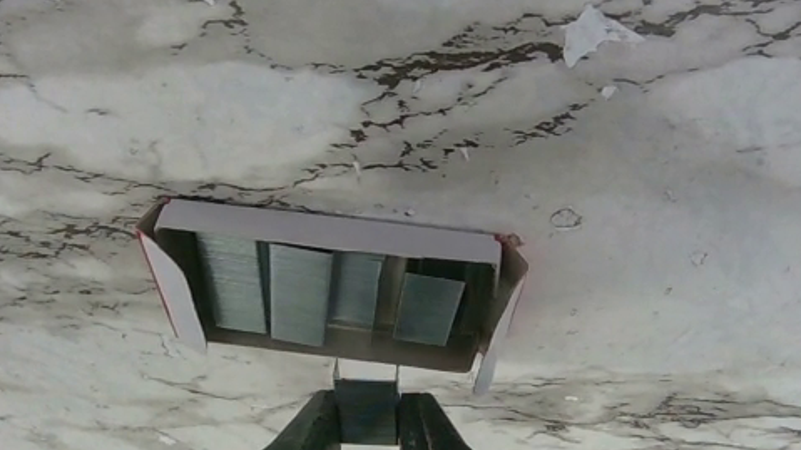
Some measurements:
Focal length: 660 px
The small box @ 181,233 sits 0.125 meters from the camera.
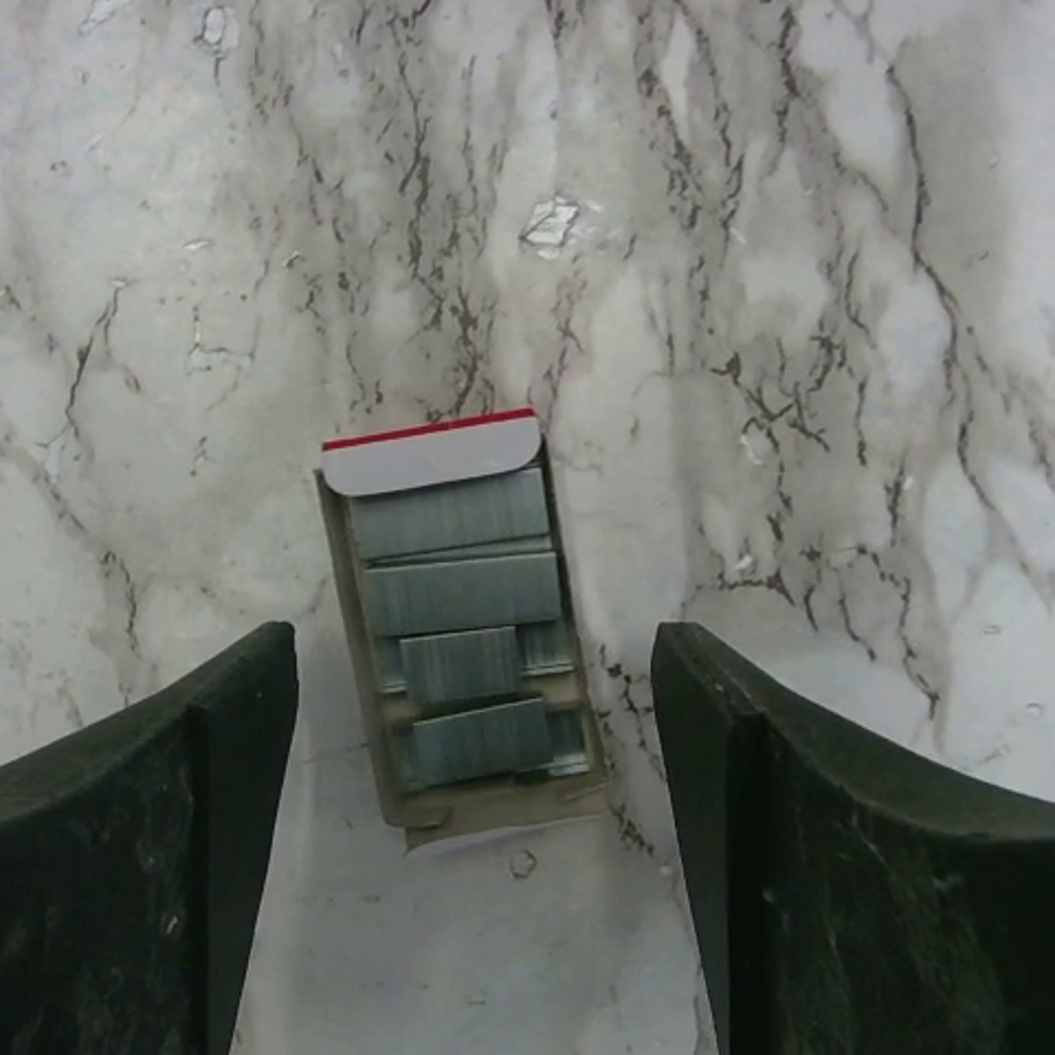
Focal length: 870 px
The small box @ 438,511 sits 0.153 meters from the camera.
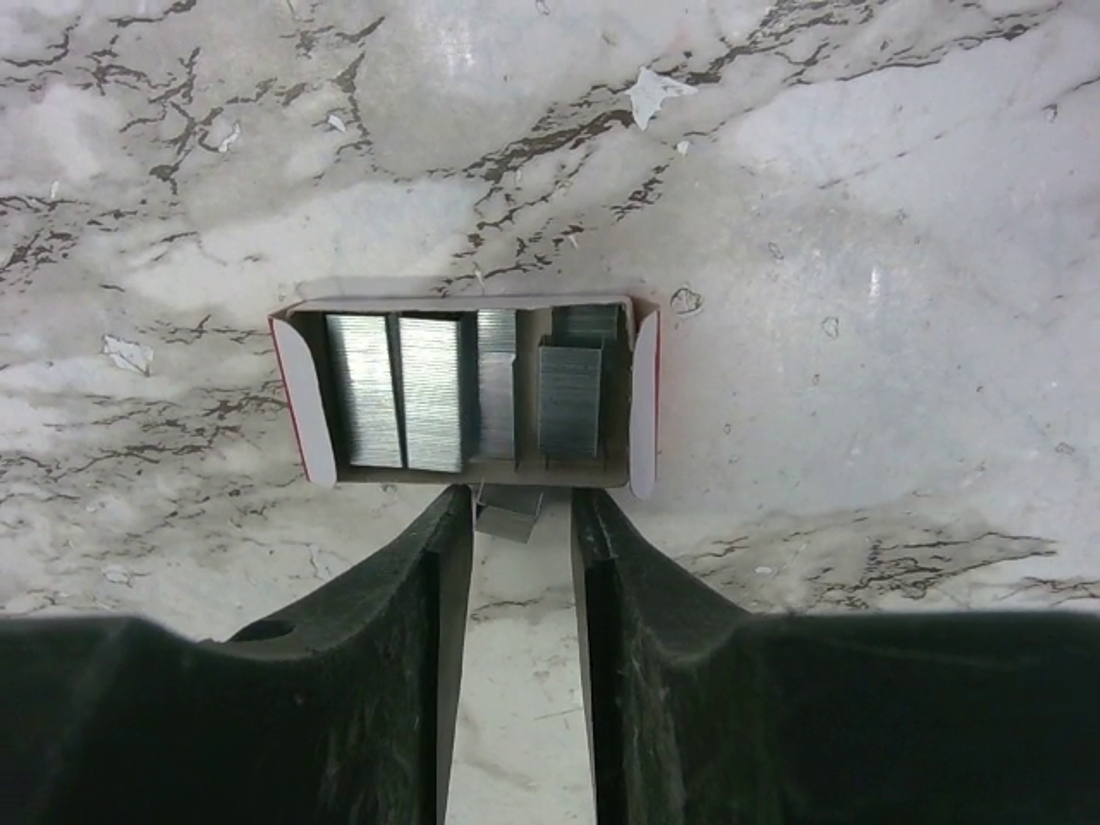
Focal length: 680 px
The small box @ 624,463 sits 0.138 meters from the camera.
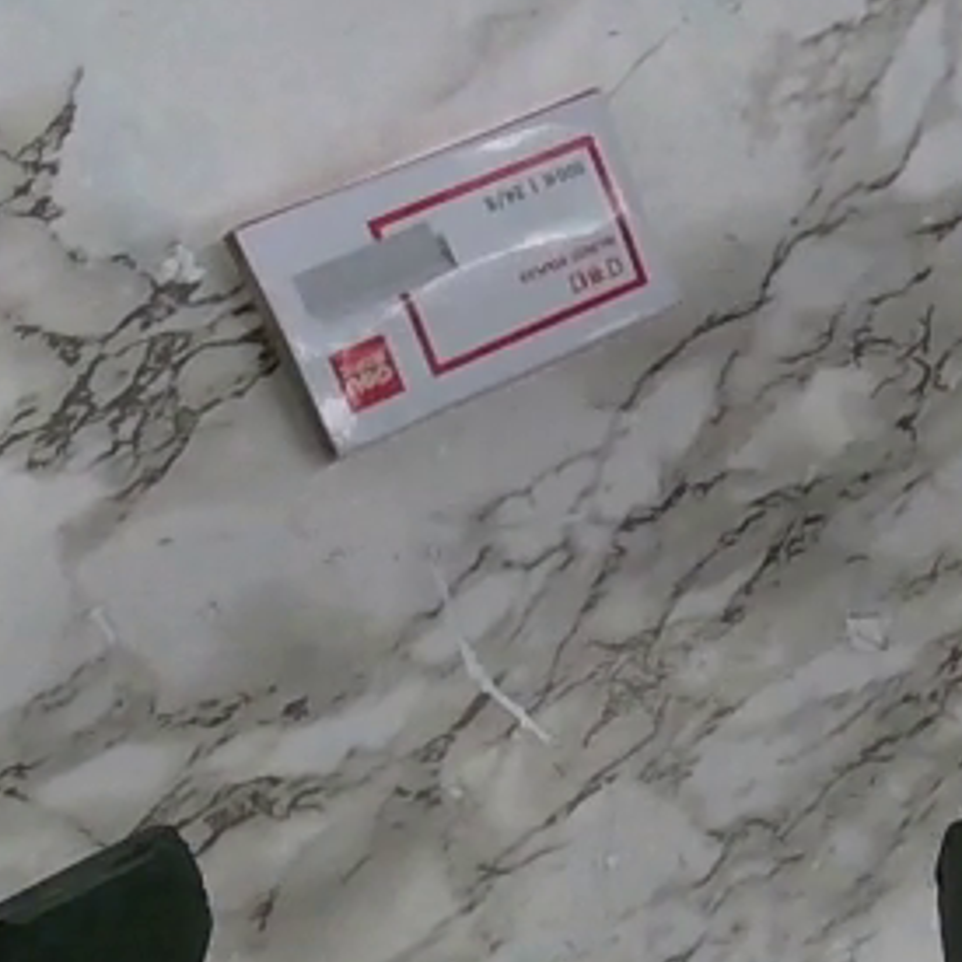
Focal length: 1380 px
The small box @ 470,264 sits 0.227 meters from the camera.
